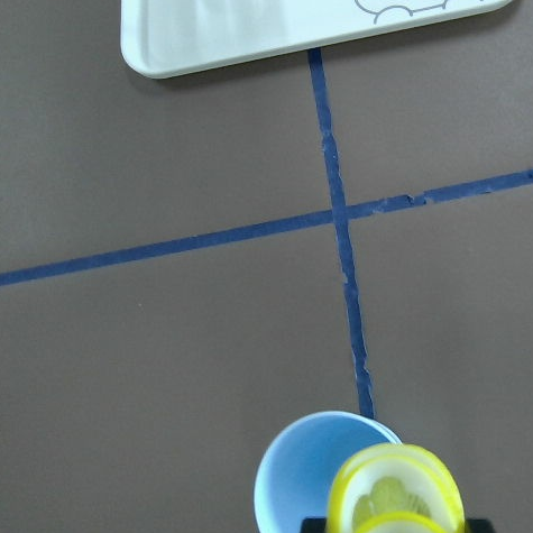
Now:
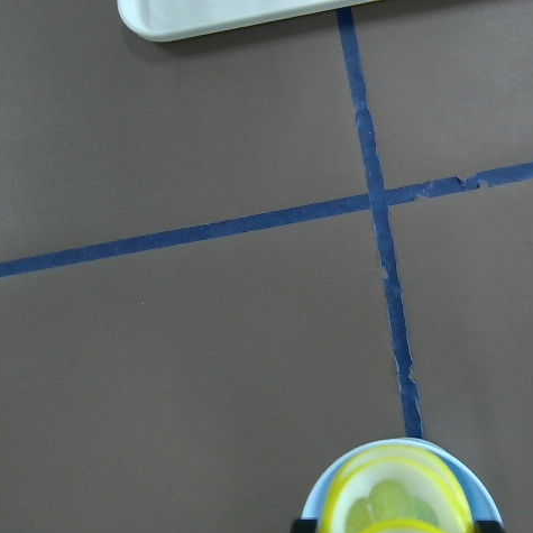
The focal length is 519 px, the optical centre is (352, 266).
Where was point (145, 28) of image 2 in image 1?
[144, 67]
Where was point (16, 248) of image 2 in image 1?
[33, 257]
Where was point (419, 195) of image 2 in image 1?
[374, 211]
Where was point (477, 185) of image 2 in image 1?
[424, 202]
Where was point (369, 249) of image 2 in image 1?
[332, 257]
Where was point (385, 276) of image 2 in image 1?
[345, 281]
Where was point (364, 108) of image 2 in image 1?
[329, 135]
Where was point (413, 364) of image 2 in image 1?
[367, 356]
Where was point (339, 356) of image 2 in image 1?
[305, 349]
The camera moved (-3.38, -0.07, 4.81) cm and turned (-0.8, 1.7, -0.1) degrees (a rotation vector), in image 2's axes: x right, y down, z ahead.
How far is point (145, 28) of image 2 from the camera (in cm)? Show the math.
Same point in image 1: (144, 67)
Lens distortion: small
Without the rotation = (144, 67) rotated by (0.8, -1.7, 0.1) degrees = (125, 56)
Parallax in y = 56 - 28 = 28 px
Pixels from centre = 56 - 266 = -210 px
Depth = (focal length · move down - pixels from centre · move ahead) / parallax = (519 · (-0.07) - (-210) · 4.81) / 28 = (-36.33 - (-1010.1)) / 28 = 973.77 / 28 = 34.8 cm
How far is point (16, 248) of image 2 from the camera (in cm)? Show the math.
Same point in image 1: (33, 257)
Lens distortion: small
Without the rotation = (33, 257) rotated by (0.8, -1.7, 0.1) degrees = (11, 249)
Parallax in x = 11 - 16 = -5 px, too small to triangulate
Estimated depth ≈ 33.6 cm
